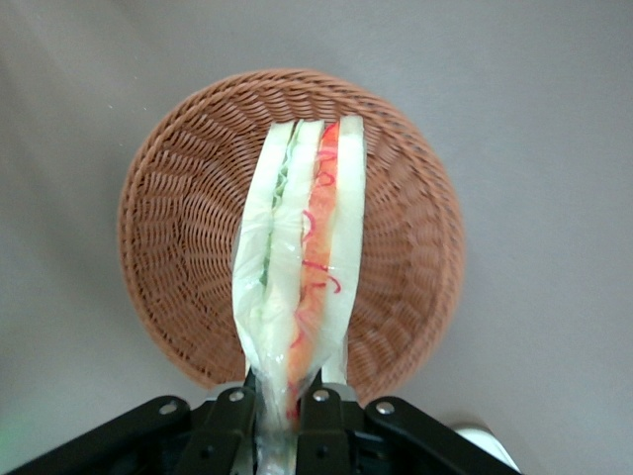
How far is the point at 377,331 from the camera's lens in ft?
1.17

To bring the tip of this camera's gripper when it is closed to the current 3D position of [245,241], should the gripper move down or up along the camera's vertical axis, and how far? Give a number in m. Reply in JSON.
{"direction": "up", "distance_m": 0.053}

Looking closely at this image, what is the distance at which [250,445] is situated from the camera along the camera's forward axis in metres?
0.10

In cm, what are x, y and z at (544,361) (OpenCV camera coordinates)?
(21.2, 11.2, 35.9)

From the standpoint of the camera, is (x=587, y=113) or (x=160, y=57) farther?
(x=160, y=57)

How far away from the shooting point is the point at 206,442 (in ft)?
0.29

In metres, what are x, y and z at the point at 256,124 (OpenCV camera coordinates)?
(-0.055, -0.104, 0.338)

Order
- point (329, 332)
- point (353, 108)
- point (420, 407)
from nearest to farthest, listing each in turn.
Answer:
1. point (329, 332)
2. point (353, 108)
3. point (420, 407)

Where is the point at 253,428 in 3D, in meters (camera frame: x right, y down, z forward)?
(-0.019, 0.053, 0.109)

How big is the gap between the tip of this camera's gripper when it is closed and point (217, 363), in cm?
22.7

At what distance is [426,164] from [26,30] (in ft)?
1.30

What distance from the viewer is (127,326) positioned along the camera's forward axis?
0.42m

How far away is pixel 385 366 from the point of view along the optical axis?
33.0 cm

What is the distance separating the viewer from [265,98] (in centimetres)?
30.7

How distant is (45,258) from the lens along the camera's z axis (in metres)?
0.41

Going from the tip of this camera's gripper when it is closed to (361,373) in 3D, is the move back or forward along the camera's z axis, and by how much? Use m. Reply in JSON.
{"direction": "forward", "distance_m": 0.178}

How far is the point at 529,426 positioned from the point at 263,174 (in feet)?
1.22

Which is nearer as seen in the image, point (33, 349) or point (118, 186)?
point (118, 186)

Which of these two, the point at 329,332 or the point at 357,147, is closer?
the point at 329,332

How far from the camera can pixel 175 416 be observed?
0.11 meters

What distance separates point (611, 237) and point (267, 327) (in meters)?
0.34

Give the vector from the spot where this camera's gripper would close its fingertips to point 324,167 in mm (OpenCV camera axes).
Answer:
(15, -85, 2)

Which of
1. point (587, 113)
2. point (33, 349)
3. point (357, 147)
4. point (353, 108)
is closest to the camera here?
point (357, 147)

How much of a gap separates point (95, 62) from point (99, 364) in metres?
0.32

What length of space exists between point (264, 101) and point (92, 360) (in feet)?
1.15

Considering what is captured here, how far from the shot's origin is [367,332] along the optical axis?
1.187 feet

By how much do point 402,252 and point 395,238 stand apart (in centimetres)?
1.4
